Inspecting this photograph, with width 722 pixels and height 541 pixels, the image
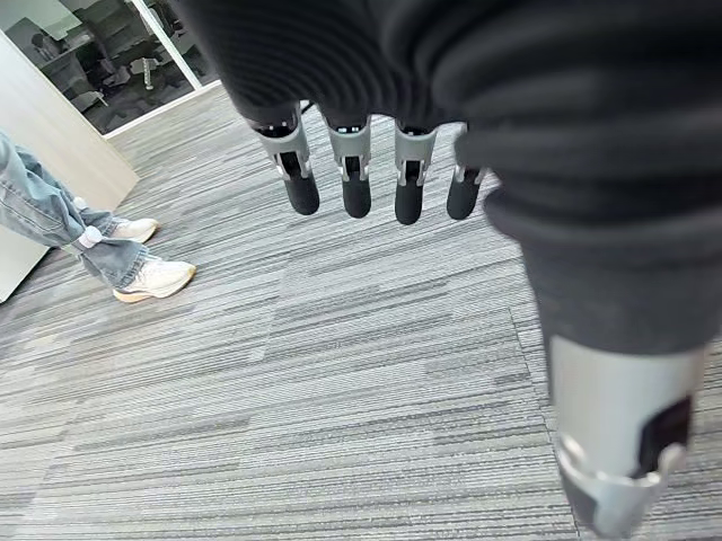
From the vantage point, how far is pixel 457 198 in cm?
16.9

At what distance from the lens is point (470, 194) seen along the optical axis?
0.534 ft

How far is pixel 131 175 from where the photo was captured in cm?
130.7

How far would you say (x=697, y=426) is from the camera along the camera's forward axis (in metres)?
0.283

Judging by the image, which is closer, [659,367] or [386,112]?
[659,367]

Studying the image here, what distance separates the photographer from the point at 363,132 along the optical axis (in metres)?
0.145

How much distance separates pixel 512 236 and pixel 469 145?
0.062ft

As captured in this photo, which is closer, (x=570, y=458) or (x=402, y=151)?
(x=570, y=458)

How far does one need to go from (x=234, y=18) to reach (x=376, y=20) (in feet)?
0.087

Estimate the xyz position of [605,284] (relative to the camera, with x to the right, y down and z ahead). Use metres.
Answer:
(0.037, -0.001, 0.056)

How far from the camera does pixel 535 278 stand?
65 millimetres

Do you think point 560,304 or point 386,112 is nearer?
point 560,304

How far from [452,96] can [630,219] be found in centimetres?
3.5

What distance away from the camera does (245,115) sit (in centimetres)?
10.0

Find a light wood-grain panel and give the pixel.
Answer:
(56, 145)

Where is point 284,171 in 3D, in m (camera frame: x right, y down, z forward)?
(-0.034, -0.049, 0.143)

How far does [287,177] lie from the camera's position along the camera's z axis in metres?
0.149

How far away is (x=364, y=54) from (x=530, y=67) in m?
0.036
